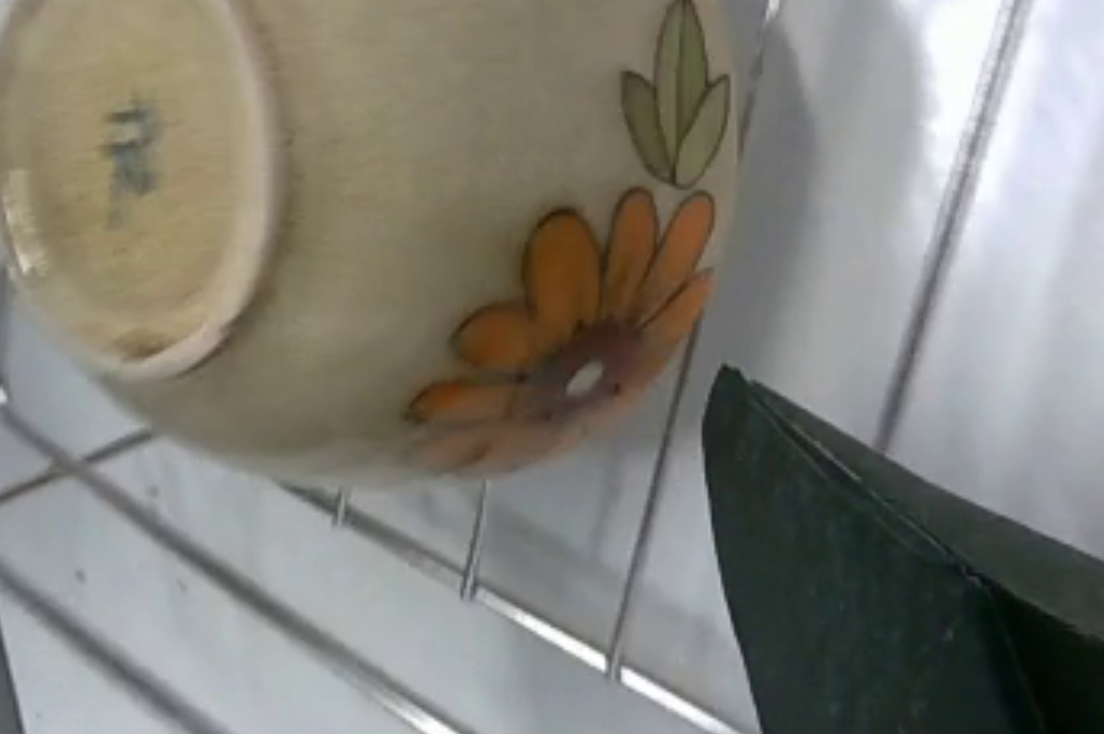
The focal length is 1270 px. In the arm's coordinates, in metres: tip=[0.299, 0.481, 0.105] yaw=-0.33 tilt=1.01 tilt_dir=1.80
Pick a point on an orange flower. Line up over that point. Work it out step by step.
Orange flower: at (597, 326)
Going straight down, the gripper lands at: (409, 389)
Offset right in the image ≈ 0.014 m
Offset up in the image ≈ 0.007 m
Image right, in the arm's axes = (cos(yaw), sin(yaw)) = (cos(-0.33), sin(-0.33)) = (0.946, -0.324)
Image up, in the arm's axes = (-sin(yaw), cos(yaw)) = (0.324, 0.946)
Move = offset right · image right + offset up · image up = 0.014 · (0.946, -0.324) + 0.007 · (0.324, 0.946) = (0.016, 0.002) m
Target = tip + move = (0.299, 0.481) + (0.016, 0.002) = (0.315, 0.483) m
Length of the move = √(0.016² + 0.002²) = 0.016 m
Lined up already (within 0.02 m)? 0.016 < 0.02, so yes
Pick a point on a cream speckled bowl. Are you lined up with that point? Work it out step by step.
Cream speckled bowl: at (362, 94)
Going straight down, the gripper lands at: (409, 389)
Offset right in the image ≈ 0.001 m
Offset up in the image ≈ 0.036 m
Image right, in the arm's axes = (cos(yaw), sin(yaw)) = (cos(-0.33), sin(-0.33)) = (0.946, -0.324)
Image up, in the arm's axes = (-sin(yaw), cos(yaw)) = (0.324, 0.946)
Move = offset right · image right + offset up · image up = 0.001 · (0.946, -0.324) + 0.036 · (0.324, 0.946) = (0.013, 0.034) m
Target = tip + move = (0.299, 0.481) + (0.013, 0.034) = (0.312, 0.515) m
Length of the move = √(0.013² + 0.034²) = 0.036 m
Lined up (within 0.02 m)? 0.036 ≥ 0.02, so no
